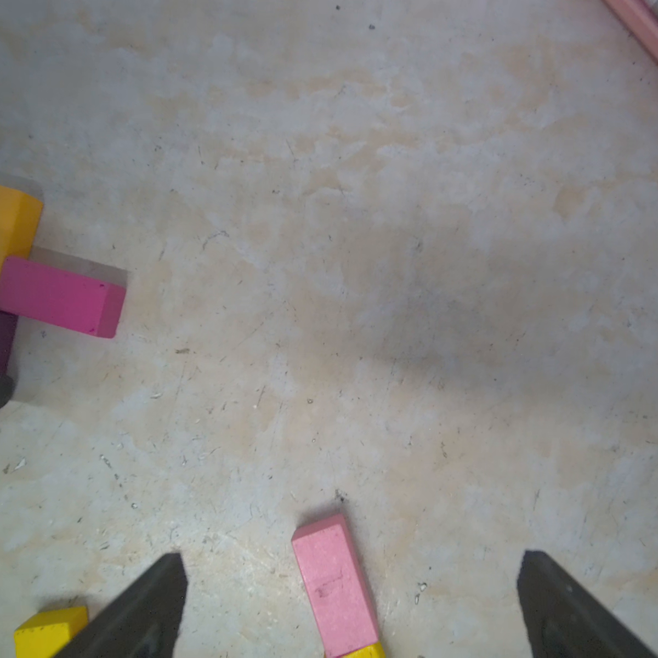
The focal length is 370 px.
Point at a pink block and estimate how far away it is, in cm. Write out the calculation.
Location: (334, 587)
Edge pixels: (307, 595), (364, 577)
Size in pixels = √((364 - 307)² + (595 - 577)²) = 60 px
True size ≈ 3.0 cm
Distance = focal length · true size / size in pixels = 370 · 3.0 / 60 = 18.5 cm
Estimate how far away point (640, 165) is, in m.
0.21
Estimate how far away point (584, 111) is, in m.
0.21
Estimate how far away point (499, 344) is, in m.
0.21
